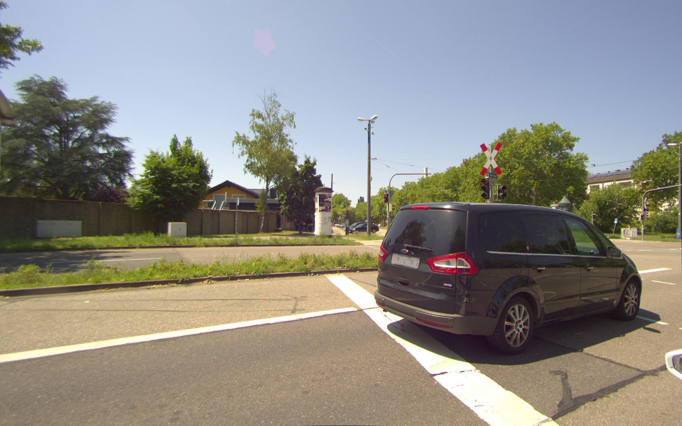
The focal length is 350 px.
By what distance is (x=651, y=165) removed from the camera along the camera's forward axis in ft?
143

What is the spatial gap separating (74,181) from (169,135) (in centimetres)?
2262

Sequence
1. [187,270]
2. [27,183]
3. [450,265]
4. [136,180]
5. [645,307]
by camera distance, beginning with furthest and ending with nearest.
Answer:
1. [27,183]
2. [136,180]
3. [187,270]
4. [645,307]
5. [450,265]

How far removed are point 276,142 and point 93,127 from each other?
3028cm

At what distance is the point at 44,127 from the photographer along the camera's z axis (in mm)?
43039

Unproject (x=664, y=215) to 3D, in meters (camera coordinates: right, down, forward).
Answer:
(61.11, -0.06, 66.61)

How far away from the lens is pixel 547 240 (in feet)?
14.7

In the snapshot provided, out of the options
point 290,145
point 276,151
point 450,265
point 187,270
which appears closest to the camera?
point 450,265

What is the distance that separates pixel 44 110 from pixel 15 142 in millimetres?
4766

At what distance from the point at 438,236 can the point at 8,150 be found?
2119 inches

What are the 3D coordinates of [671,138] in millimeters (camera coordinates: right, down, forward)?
(43507, -9767, 46348)

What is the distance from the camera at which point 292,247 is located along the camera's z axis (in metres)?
15.7

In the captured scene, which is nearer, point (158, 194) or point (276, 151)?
point (158, 194)

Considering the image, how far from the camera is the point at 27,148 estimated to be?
40.1 m

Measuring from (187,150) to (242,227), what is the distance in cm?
1115

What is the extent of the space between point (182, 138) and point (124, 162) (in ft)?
83.8

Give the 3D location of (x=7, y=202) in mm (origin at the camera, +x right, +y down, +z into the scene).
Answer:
(-20048, -734, 20856)

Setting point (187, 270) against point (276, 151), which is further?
point (276, 151)

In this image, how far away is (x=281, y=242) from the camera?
17808 millimetres

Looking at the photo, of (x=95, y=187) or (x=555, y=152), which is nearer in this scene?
(x=95, y=187)

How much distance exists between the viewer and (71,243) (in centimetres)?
1364

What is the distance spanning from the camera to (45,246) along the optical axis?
42.9 ft

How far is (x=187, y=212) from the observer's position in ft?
99.6
